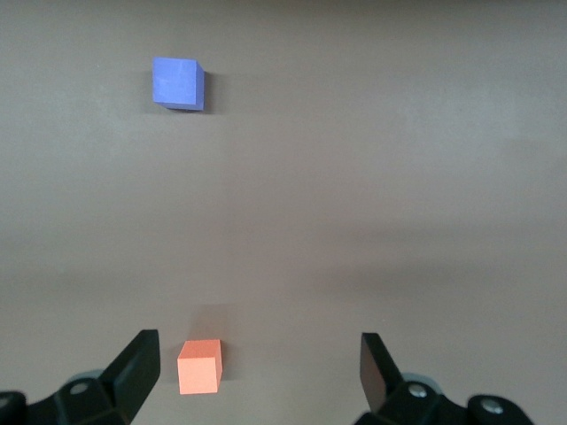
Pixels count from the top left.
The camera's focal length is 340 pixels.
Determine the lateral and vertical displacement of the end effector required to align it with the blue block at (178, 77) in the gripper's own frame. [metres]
Left by 0.135 m, then up by 0.211 m
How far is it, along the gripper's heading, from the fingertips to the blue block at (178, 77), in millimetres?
336 mm
